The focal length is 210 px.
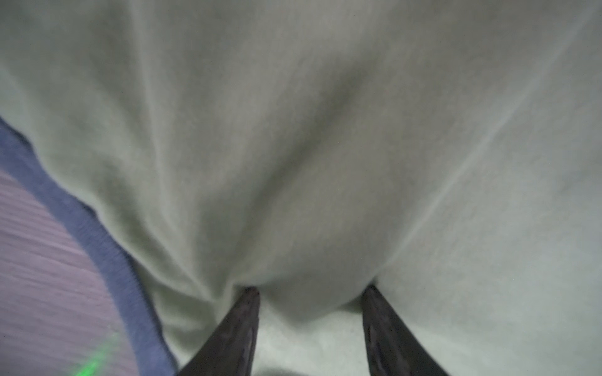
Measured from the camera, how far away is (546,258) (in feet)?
0.269

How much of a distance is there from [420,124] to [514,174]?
0.038 meters

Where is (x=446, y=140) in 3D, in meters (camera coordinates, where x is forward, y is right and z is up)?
(0.072, 0.048, 0.013)

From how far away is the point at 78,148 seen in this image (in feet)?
0.251

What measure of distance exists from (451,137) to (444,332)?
0.273ft

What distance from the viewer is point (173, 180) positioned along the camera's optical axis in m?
0.080

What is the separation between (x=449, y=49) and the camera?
0.064 m

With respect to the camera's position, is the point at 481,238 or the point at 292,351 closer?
the point at 481,238

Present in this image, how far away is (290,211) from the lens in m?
0.081

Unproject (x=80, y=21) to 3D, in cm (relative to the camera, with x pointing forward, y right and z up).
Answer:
(6.5, -6.9, 4.7)

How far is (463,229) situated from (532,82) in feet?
0.163

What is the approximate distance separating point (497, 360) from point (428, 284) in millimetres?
53

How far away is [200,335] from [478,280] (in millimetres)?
125

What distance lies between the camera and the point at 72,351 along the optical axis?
0.111 m

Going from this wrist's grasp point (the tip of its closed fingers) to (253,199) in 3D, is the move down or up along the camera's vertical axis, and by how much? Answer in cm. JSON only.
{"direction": "up", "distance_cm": 4.5}

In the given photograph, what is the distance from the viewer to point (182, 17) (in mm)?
64

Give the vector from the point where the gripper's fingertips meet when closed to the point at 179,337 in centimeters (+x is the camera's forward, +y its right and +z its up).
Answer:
(0.5, -5.8, -1.8)

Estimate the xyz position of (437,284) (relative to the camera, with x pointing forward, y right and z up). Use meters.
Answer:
(0.089, 0.057, -0.041)

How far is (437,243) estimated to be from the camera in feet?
0.274

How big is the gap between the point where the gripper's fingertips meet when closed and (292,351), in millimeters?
29

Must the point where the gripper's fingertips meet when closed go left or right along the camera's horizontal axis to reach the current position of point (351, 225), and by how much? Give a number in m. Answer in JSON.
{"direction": "right", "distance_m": 0.019}

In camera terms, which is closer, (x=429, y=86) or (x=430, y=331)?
(x=429, y=86)

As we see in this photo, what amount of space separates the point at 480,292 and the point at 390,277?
3.8 centimetres

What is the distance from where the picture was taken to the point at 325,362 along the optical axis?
0.345ft

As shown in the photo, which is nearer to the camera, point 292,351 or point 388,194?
point 388,194
